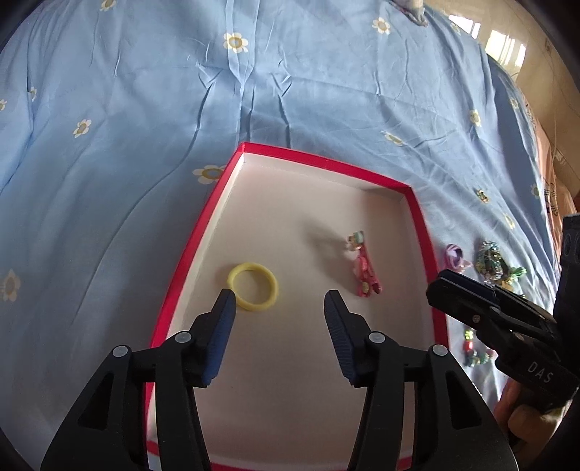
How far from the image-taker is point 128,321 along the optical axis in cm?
12.8

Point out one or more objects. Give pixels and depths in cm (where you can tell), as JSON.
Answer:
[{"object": "red box", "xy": [189, 254], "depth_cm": 14.8}, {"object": "yellow ring", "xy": [253, 282]}]

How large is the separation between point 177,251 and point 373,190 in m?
0.22

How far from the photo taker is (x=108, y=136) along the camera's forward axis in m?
0.26

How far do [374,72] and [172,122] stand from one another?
0.40 metres

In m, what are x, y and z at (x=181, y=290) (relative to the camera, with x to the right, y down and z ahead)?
(-0.066, 0.035, 0.137)

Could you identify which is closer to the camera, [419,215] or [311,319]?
[311,319]

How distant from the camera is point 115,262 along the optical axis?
0.485 ft

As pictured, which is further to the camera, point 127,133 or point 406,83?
point 406,83

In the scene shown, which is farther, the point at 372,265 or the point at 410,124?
the point at 410,124

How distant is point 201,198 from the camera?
20.6cm

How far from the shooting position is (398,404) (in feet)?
0.14

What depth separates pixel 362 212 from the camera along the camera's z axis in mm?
228

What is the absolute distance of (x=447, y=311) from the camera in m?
0.10

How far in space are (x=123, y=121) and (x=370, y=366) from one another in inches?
17.56

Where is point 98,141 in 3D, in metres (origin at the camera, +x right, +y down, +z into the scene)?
(-0.300, -0.160, 0.254)

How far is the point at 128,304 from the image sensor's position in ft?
0.44

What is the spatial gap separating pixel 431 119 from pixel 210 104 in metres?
0.45
